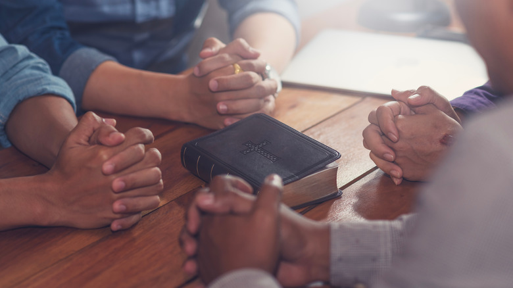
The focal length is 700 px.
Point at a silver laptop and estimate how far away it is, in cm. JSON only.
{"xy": [386, 64], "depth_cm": 101.7}
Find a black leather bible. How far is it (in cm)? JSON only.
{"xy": [266, 158], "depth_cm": 75.6}
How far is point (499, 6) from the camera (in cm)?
64.7
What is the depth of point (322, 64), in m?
1.032
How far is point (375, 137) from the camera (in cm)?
79.4
